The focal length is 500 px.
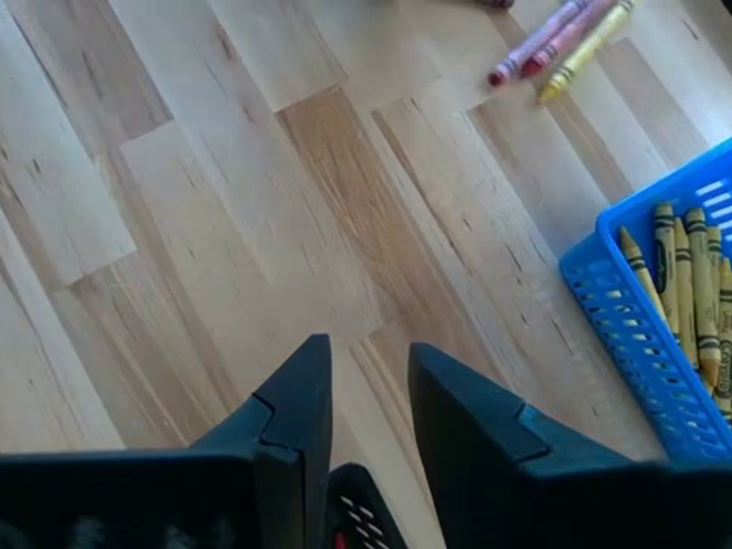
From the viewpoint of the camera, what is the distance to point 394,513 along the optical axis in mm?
223

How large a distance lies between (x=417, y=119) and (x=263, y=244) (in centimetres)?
10.4

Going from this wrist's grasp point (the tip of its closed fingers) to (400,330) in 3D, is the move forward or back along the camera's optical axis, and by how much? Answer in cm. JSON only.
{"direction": "forward", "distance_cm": 12.9}

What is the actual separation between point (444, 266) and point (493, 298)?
2.9 centimetres

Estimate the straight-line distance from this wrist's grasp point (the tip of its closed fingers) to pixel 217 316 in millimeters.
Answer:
134

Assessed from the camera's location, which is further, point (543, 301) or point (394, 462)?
point (543, 301)

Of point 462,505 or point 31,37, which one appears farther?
point 31,37

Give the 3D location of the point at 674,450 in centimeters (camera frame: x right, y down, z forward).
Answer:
(14.7, 8.4, 24.3)

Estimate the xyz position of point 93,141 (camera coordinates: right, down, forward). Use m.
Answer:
(-0.129, -0.063, 0.225)

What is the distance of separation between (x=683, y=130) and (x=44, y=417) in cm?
35.8

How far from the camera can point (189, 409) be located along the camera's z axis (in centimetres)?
21.4

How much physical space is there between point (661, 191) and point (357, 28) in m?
0.167

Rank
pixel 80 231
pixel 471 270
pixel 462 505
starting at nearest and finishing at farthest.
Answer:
pixel 462 505, pixel 80 231, pixel 471 270

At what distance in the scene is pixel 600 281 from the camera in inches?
8.91

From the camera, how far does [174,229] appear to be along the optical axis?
0.225 m

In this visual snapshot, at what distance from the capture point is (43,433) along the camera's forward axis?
7.88 inches

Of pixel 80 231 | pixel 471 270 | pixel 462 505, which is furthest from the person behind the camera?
pixel 471 270

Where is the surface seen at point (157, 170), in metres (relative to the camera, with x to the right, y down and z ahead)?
(-0.099, -0.050, 0.228)

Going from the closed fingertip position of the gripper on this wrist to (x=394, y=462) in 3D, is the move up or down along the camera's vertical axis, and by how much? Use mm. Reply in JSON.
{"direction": "down", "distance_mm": 68}

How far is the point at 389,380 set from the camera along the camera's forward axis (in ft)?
0.765

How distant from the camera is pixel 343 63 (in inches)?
10.08

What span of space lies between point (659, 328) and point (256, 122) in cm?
19.9

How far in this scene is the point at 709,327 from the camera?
25.2 centimetres

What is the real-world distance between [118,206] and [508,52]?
220 millimetres

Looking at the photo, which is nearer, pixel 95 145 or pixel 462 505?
pixel 462 505

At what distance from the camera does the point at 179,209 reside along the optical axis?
0.227 m

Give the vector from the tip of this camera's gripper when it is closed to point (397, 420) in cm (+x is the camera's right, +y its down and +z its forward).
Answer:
(1.1, 4.9, 12.1)
